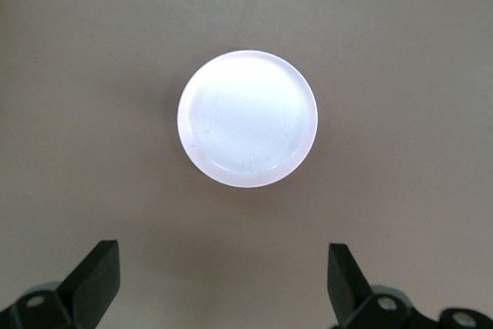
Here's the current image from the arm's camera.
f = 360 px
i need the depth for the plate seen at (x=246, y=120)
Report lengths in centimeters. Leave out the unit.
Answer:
48.6
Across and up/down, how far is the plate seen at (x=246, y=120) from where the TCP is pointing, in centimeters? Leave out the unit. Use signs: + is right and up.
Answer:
0.9, 2.5
